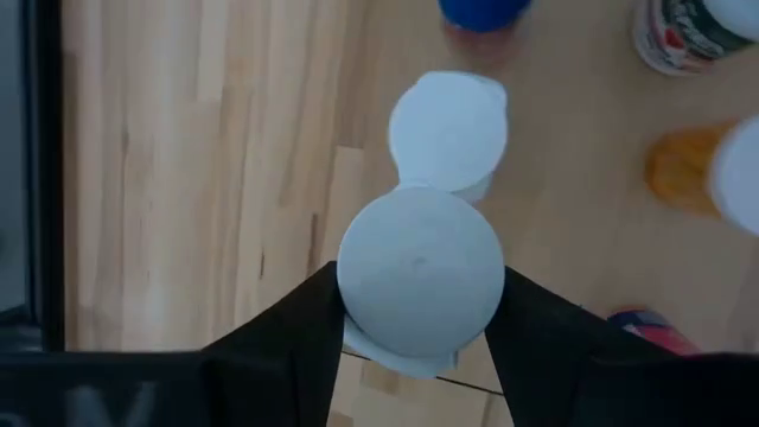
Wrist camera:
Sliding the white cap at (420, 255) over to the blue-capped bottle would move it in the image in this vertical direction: up.
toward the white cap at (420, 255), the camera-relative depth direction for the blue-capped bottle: closer
